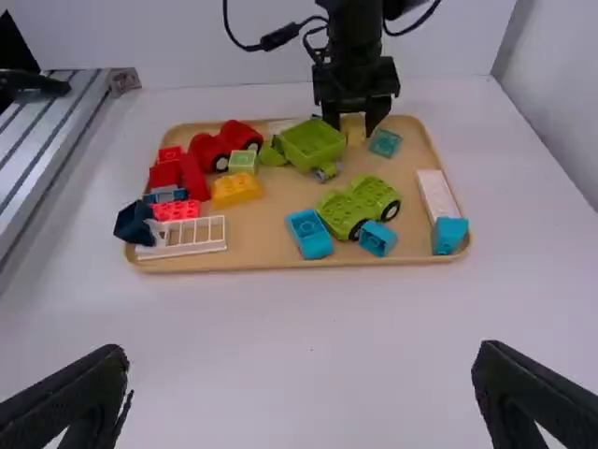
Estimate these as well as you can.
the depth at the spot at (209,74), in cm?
63.4 centimetres.
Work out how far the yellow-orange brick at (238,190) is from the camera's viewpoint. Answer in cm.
43.7 centimetres.
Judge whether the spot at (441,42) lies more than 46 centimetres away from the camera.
Yes.
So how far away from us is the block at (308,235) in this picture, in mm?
390 millimetres.
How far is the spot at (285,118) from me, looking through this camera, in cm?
56.4 centimetres.
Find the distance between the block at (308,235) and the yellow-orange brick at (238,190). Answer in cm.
10.8 centimetres.
